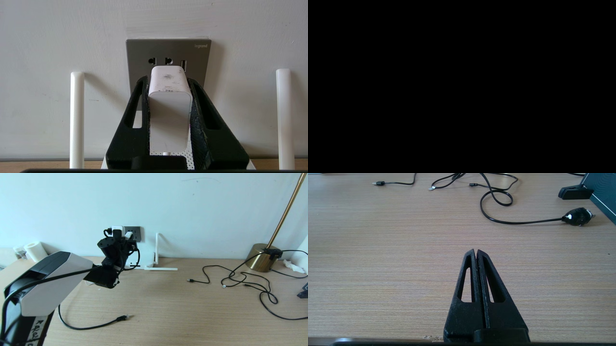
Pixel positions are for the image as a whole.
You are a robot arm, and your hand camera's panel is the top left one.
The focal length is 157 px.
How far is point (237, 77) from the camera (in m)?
0.179
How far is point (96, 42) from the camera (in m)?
0.163
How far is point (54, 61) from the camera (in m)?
0.173
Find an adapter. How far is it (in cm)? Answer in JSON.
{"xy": [169, 106], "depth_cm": 10.4}
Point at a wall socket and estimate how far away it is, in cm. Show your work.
Pixel: (168, 52)
Endpoints: (127, 65), (207, 63)
Size in pixels = √((207 - 127)² + (65 - 63)²) = 80 px
True size ≈ 8.3 cm
Depth = focal length · true size / size in pixels = 157 · 8.3 / 80 = 16.3 cm
